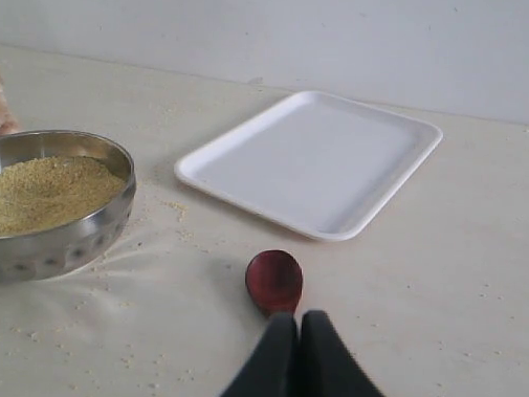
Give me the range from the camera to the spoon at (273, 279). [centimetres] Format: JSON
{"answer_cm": 37.5}

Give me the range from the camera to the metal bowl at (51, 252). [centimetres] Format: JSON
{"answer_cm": 32.9}

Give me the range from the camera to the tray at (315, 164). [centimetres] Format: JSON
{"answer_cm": 53.2}

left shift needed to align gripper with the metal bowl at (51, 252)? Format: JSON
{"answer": true}

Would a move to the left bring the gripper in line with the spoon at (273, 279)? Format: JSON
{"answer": true}

